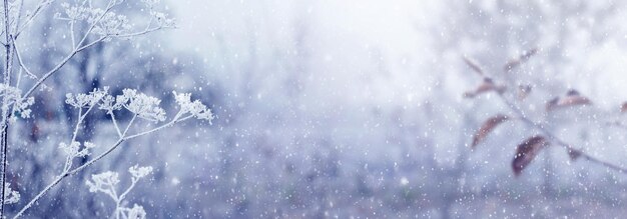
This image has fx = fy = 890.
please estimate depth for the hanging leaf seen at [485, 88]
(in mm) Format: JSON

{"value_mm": 796}

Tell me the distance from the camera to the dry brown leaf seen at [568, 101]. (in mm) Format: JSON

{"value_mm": 735}

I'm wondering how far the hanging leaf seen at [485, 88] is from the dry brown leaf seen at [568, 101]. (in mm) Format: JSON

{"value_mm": 84}

